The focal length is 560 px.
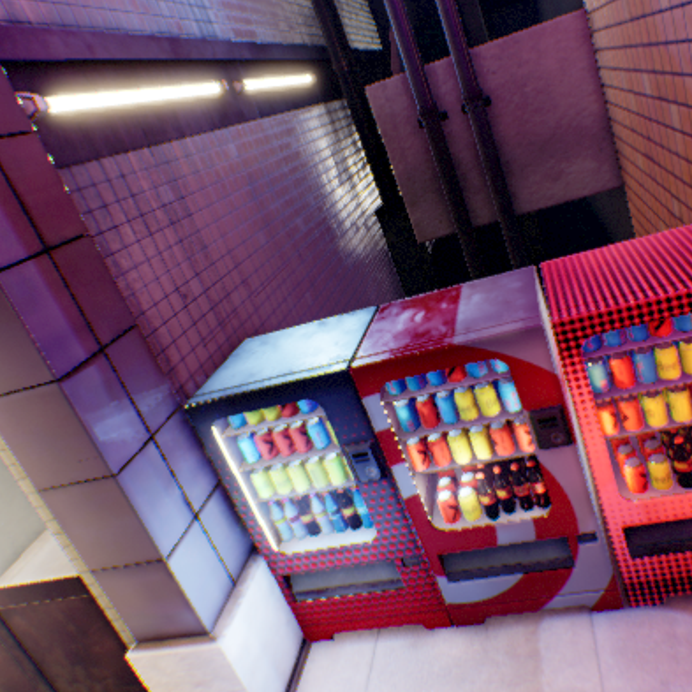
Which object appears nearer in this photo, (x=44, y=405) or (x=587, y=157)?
(x=44, y=405)

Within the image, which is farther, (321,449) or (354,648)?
(354,648)

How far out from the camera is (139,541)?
344cm

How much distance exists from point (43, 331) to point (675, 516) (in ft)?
11.6

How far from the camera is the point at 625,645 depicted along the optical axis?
3415mm

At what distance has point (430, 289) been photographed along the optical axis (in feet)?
30.5

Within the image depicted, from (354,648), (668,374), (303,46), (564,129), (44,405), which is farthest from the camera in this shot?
(303,46)

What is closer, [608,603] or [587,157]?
[608,603]

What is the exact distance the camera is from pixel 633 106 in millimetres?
4556

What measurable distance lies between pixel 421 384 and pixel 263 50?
15.2ft

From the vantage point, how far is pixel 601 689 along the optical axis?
3281 mm

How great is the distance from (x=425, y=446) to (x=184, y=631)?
5.84 ft

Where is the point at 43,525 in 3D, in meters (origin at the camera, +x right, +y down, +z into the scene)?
(-3.55, 2.07, 7.59)

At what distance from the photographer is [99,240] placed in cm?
357

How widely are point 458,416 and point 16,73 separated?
316cm

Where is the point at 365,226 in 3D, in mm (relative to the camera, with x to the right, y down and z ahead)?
(324, -1836, 8369)

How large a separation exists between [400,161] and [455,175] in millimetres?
822

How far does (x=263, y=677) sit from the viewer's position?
390 centimetres

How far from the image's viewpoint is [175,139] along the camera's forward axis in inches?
174

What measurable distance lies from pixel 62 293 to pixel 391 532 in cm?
237

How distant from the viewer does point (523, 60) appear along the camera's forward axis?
595 cm

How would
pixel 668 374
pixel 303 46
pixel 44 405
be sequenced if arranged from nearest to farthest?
pixel 668 374, pixel 44 405, pixel 303 46

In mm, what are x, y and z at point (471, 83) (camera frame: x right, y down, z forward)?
(1393, -2922, 5832)
